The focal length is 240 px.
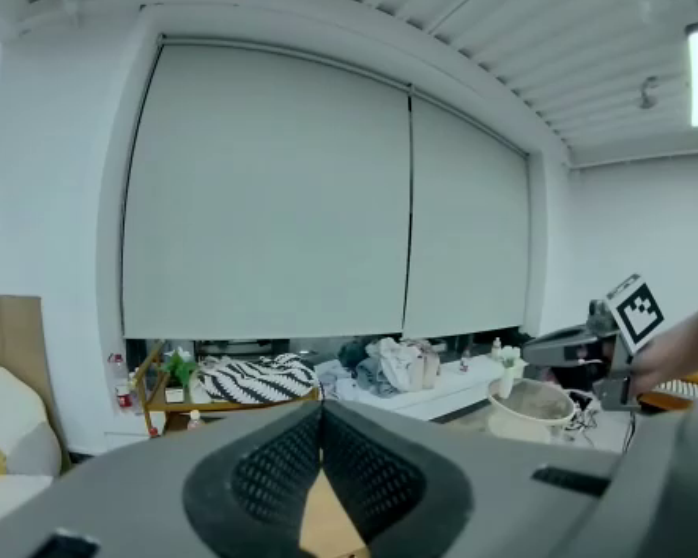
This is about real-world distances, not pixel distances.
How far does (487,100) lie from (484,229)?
115.9cm

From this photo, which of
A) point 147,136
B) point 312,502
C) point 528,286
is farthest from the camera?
point 528,286

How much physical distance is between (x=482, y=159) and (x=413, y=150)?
34.76 inches

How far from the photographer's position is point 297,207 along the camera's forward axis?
52.35 inches

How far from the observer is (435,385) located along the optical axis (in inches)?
64.43

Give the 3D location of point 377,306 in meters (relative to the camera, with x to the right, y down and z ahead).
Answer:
(0.193, 0.186, 1.599)

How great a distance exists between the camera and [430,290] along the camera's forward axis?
1.799m

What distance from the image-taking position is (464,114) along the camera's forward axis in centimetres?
185.5

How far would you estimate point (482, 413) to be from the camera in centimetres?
185.1

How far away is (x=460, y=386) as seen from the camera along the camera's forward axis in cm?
175.0

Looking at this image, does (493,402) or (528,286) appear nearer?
(493,402)

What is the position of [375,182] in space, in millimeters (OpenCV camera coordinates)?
(185, -647, 1539)

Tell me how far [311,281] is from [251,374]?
0.637 metres

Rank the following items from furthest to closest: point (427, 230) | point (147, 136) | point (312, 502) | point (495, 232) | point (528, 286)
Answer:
point (528, 286), point (495, 232), point (427, 230), point (147, 136), point (312, 502)

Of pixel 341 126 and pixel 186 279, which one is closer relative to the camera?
pixel 186 279

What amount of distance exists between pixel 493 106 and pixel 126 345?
3.313 metres

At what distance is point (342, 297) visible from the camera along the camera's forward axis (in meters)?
1.486

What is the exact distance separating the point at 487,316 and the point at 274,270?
78.88 inches

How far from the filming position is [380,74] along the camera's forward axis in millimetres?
1477

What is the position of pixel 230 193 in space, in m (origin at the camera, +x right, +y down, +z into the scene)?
(-0.637, -0.478, 1.169)

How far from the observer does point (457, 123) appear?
1860 millimetres

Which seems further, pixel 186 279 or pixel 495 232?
pixel 495 232

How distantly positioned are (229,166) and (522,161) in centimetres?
304.4
